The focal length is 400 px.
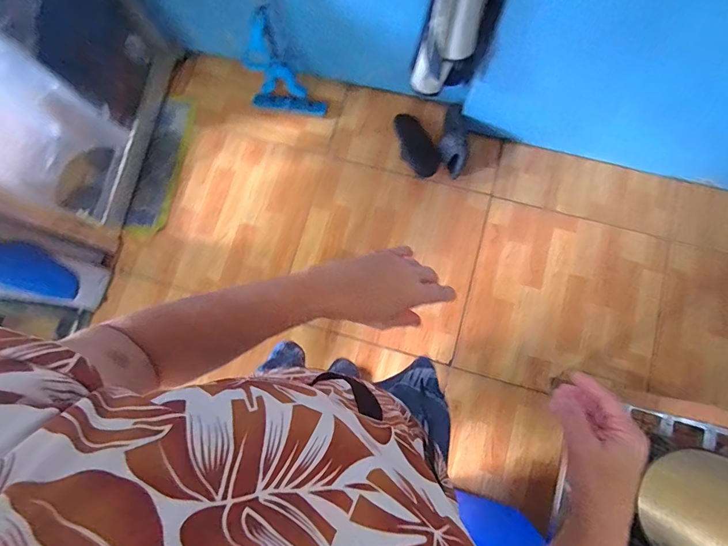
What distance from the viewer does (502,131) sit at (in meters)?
1.455

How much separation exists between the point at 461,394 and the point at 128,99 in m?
1.562

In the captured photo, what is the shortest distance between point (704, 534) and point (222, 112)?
187.1 centimetres

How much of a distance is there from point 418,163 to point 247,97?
29.77 inches

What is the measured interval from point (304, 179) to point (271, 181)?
0.415 feet

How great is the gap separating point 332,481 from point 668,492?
991mm

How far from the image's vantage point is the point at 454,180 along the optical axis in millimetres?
1454

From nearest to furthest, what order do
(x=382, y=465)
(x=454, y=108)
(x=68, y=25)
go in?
(x=382, y=465)
(x=68, y=25)
(x=454, y=108)

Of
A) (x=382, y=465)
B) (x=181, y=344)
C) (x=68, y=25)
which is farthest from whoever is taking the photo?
(x=68, y=25)

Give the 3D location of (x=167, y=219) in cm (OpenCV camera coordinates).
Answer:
(-74.3, -20.2, 149.8)

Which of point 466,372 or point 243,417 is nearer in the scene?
point 243,417

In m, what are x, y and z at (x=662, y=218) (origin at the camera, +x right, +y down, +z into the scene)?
(1.098, -0.200, 1.454)

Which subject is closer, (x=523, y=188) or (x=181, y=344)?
(x=181, y=344)

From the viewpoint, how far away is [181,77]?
65.40 inches

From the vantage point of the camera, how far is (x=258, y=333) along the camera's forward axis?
36.6cm

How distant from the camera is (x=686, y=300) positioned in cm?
139.2

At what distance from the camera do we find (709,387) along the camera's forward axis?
1.292 meters

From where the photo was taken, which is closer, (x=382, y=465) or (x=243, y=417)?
(x=243, y=417)

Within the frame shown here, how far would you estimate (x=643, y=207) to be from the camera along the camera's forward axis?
4.807ft

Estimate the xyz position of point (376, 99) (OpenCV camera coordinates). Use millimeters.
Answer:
(48, -676, 1544)

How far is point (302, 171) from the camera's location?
1531 millimetres

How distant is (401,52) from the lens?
142.7cm

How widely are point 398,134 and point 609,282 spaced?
932 mm
